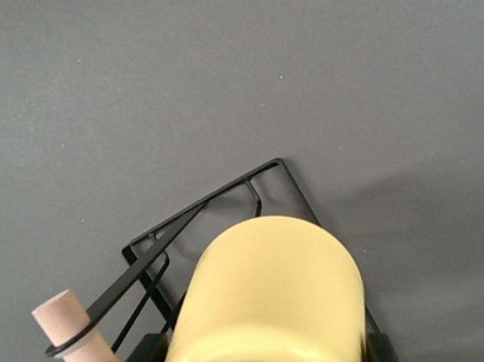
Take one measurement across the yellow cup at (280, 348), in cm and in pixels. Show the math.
True size ≈ 5.6 cm
Opposite edges: (169, 348), (363, 348)
Size in the image = 363 − 169 = 194 px
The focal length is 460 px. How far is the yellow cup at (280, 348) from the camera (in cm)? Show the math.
Depth = focal length × true size / size in the image = 460 × 5.6 / 194 = 13.3 cm
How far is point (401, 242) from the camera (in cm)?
32.1
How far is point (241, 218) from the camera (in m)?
0.32
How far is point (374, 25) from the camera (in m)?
0.29
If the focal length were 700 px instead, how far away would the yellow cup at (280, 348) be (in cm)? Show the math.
Depth = focal length × true size / size in the image = 700 × 5.6 / 194 = 20.2 cm
